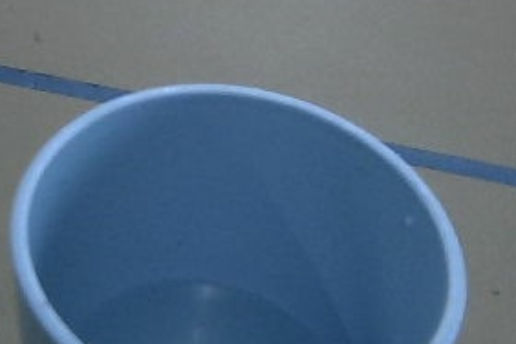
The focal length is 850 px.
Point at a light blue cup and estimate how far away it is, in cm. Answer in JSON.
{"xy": [240, 275], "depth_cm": 19.9}
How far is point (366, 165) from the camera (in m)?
0.169
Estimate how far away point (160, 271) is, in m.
0.197
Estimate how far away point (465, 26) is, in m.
0.404
